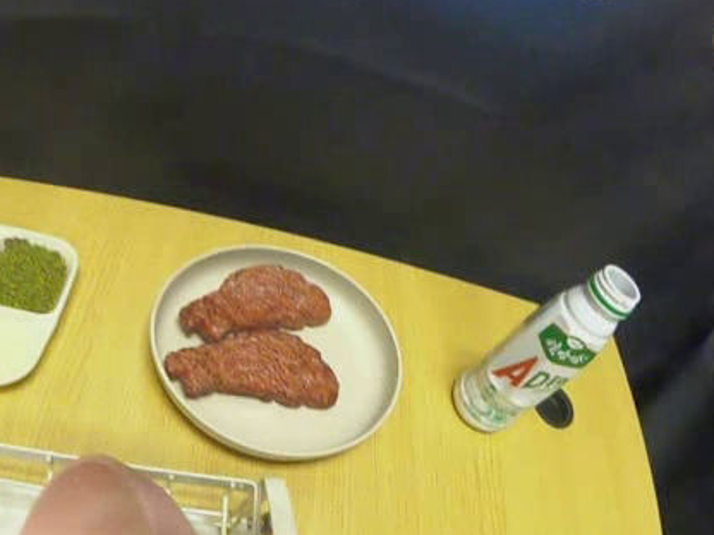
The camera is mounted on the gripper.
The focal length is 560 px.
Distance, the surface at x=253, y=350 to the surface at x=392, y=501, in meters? 0.161
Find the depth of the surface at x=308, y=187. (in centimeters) 53.6
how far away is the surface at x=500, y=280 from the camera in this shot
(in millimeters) 637
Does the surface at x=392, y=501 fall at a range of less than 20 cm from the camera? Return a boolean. false
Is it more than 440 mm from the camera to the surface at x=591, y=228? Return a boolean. true
